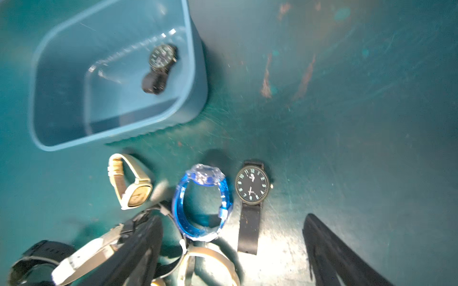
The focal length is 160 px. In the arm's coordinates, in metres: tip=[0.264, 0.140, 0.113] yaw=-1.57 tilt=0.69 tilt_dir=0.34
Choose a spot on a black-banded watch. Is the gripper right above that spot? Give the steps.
Black-banded watch: at (253, 186)
Spot straight below the gripper: (250, 201)
Gap right in the image: about 0.004 m
Gap up in the image: about 0.015 m
Image right, in the arm's axes = (cos(yaw), sin(yaw)) = (cos(-1.57), sin(-1.57)) = (0.001, -1.000)
Image up, in the arm's axes = (-sin(yaw), cos(yaw)) = (1.000, 0.001)
Move = gap right * image right + gap up * image up = 0.004 * (0.001, -1.000) + 0.015 * (1.000, 0.001) = (0.015, -0.004) m
New position = tip + move = (0.264, 0.140) + (0.015, -0.004) = (0.279, 0.136) m
Distance to move = sqrt(0.015^2 + (-0.004)^2) = 0.016 m
Lined up (within 0.02 m)? 0.016 < 0.02, so yes
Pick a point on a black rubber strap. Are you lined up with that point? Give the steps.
Black rubber strap: at (250, 216)
Spot straight below the gripper: (250, 201)
Gap right in the image: about 0.000 m
Gap up in the image: about -0.016 m
Image right, in the arm's axes = (cos(yaw), sin(yaw)) = (cos(-1.57), sin(-1.57)) = (0.001, -1.000)
Image up, in the arm's axes = (-sin(yaw), cos(yaw)) = (1.000, 0.001)
Move = gap right * image right + gap up * image up = 0.000 * (0.001, -1.000) + (-0.016) * (1.000, 0.001) = (-0.016, 0.000) m
New position = tip + move = (0.264, 0.140) + (-0.016, 0.000) = (0.248, 0.140) m
Distance to move = sqrt((-0.016)^2 + 0.000^2) = 0.016 m
Lined up (within 0.02 m)? 0.016 < 0.02, so yes
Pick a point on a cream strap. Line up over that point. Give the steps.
Cream strap: at (204, 252)
Spot straight below the gripper: (250, 201)
Gap right in the image: about -0.051 m
Gap up in the image: about -0.053 m
Image right, in the arm's axes = (cos(yaw), sin(yaw)) = (cos(-1.57), sin(-1.57)) = (0.001, -1.000)
Image up, in the arm's axes = (-sin(yaw), cos(yaw)) = (1.000, 0.001)
Move = gap right * image right + gap up * image up = -0.051 * (0.001, -1.000) + (-0.053) * (1.000, 0.001) = (-0.053, 0.051) m
New position = tip + move = (0.264, 0.140) + (-0.053, 0.051) = (0.211, 0.191) m
Distance to move = sqrt((-0.053)^2 + 0.051^2) = 0.074 m
Lined up before moving (within 0.02 m)? 0.074 >= 0.02, so no
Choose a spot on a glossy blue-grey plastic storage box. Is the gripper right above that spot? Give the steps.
Glossy blue-grey plastic storage box: at (89, 101)
Spot straight below the gripper: (250, 201)
Gap right in the image: about -0.273 m
Gap up in the image: about 0.138 m
Image right, in the arm's axes = (cos(yaw), sin(yaw)) = (cos(-1.57), sin(-1.57)) = (0.001, -1.000)
Image up, in the arm's axes = (-sin(yaw), cos(yaw)) = (1.000, 0.001)
Move = gap right * image right + gap up * image up = -0.273 * (0.001, -1.000) + 0.138 * (1.000, 0.001) = (0.138, 0.273) m
New position = tip + move = (0.264, 0.140) + (0.138, 0.273) = (0.402, 0.413) m
Distance to move = sqrt(0.138^2 + 0.273^2) = 0.306 m
Lined up (within 0.02 m)? 0.306 >= 0.02, so no
